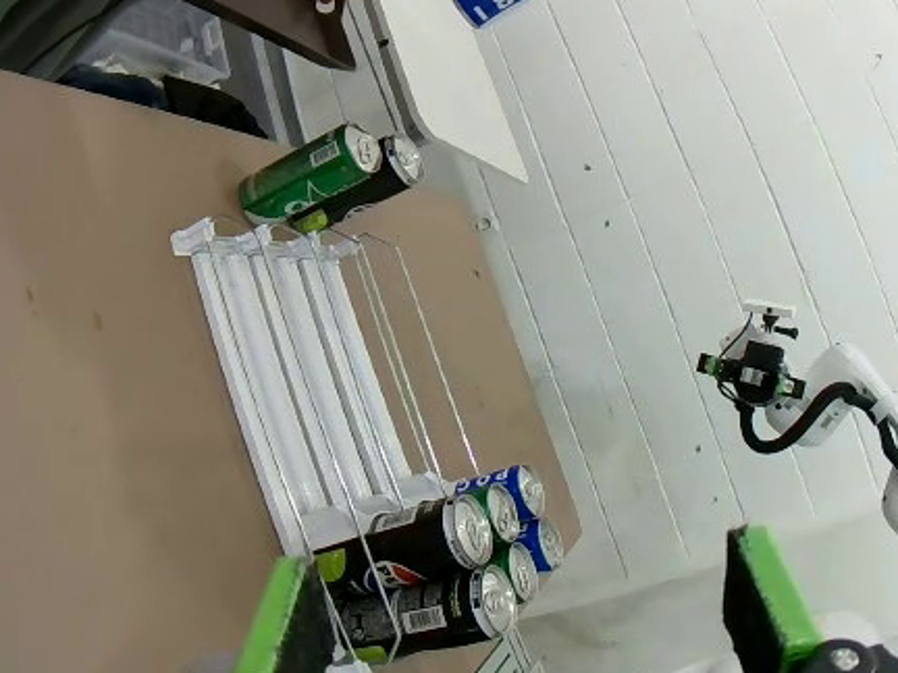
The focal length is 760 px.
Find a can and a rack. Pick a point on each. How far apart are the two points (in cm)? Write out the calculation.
Can: at (335, 160), depth ≈ 60.6 cm
Rack: at (289, 327), depth ≈ 64.4 cm
Difference in the image plane ≈ 14.9 cm
Depth difference = 64.4 − 60.6 = 3.8 cm
Straight-line distance = √(difference in the image plane² + depth difference²) = √(14.9² + 3.8²) = 15.4 cm
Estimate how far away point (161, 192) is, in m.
0.542
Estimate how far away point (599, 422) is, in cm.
217.5
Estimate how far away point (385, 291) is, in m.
0.854
